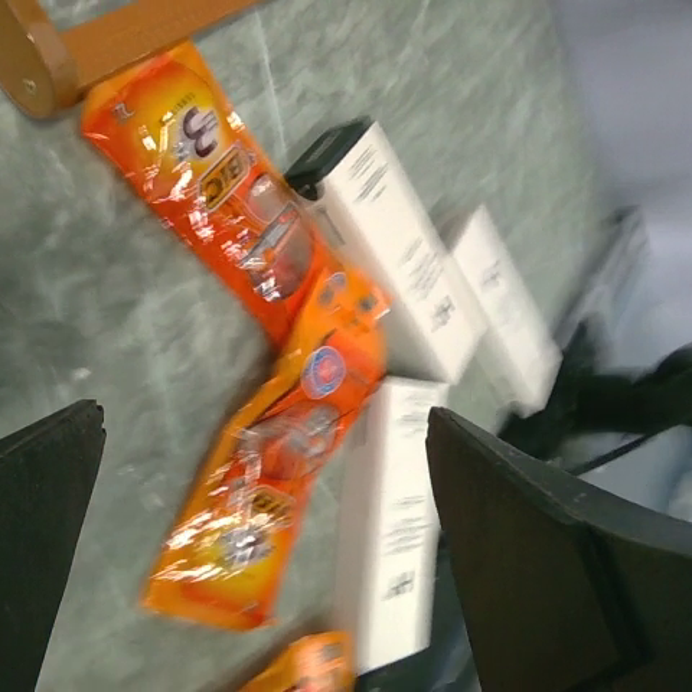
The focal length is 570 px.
The axial distance from the jaws to the white box at <348, 179> is 180 mm.
The lateral correction needed for the orange packet at <162, 118> is to the left.
